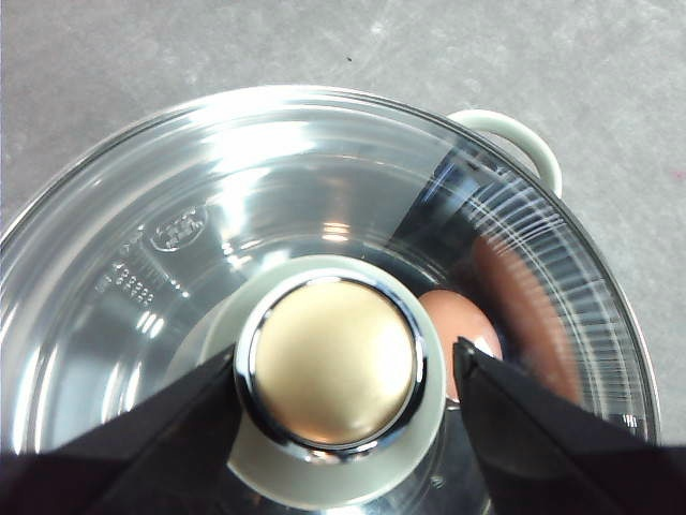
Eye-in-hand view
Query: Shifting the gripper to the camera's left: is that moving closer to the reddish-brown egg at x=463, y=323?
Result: No.
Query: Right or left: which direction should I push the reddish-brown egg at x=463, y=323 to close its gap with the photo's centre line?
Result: Left.
